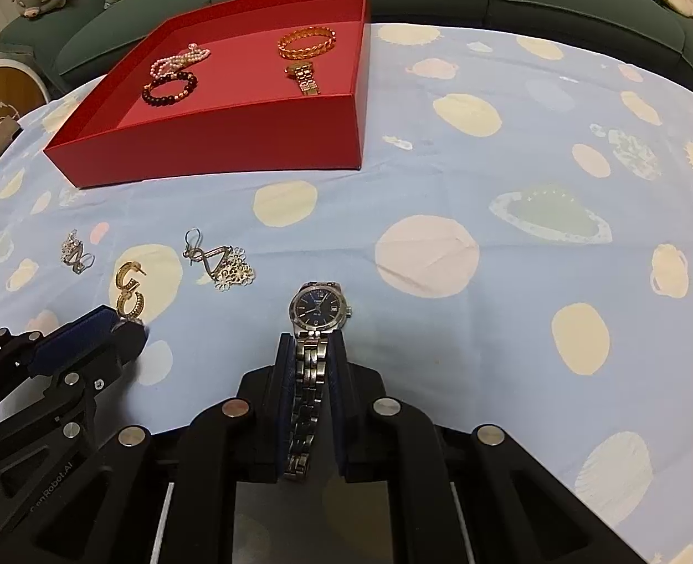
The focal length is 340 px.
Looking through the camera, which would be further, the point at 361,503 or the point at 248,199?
the point at 248,199

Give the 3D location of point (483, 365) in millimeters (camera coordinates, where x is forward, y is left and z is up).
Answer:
(128, -56, -34)

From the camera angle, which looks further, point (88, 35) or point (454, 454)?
point (88, 35)

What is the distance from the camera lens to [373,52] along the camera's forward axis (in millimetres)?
245

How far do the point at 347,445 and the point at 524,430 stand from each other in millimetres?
84

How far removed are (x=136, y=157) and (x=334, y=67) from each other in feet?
0.56

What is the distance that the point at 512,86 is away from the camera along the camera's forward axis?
0.21m

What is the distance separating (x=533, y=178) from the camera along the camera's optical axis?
0.549 ft

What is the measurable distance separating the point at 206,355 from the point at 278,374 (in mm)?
64

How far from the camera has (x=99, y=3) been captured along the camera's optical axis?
2.448ft

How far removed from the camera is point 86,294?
16.5 cm

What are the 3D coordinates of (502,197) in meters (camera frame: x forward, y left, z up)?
(0.164, -0.084, 0.043)

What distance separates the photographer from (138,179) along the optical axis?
0.20 m

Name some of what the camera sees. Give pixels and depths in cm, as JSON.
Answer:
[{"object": "watch", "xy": [318, 315], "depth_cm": 14.1}]

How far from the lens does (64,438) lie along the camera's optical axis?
78 millimetres

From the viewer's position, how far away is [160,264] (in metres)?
0.17

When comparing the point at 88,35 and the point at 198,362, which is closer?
the point at 198,362

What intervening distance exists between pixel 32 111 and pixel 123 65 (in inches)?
15.81
